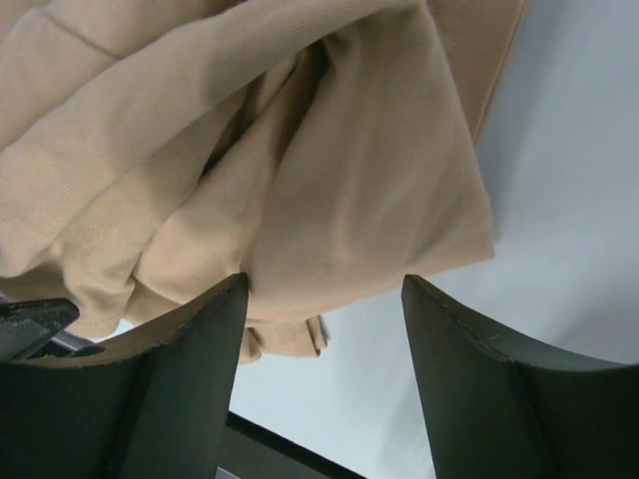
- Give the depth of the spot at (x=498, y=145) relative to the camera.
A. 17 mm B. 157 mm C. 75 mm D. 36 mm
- B
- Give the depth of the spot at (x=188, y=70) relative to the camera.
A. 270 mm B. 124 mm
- B
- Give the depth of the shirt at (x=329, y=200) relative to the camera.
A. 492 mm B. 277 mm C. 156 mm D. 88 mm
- C
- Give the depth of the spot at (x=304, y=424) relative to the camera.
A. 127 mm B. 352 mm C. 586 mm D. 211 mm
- B
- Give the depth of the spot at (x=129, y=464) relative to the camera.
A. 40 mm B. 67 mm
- B
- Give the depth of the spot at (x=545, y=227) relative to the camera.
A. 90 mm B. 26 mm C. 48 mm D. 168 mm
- D
